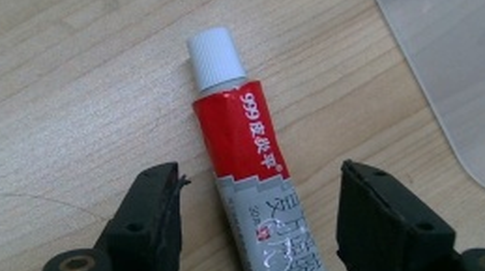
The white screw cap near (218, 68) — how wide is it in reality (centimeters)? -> 1.3 centimeters
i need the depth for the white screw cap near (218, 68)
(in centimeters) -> 11.9 centimeters
